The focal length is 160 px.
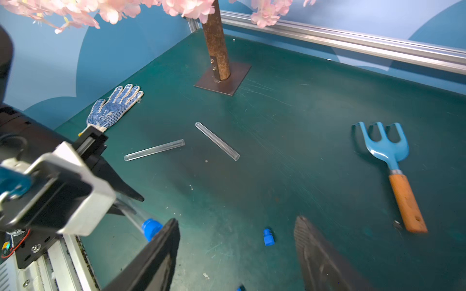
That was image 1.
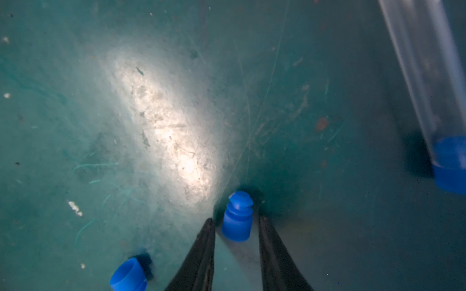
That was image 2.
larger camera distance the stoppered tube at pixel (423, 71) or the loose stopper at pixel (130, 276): the loose stopper
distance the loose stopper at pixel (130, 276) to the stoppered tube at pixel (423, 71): 18.8 centimeters
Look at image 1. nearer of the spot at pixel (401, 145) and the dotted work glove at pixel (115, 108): the spot at pixel (401, 145)
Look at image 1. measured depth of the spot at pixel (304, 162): 34.1 centimeters
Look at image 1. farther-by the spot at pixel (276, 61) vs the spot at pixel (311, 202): 25.4 centimeters
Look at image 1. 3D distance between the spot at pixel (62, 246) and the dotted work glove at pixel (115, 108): 35.8 centimeters
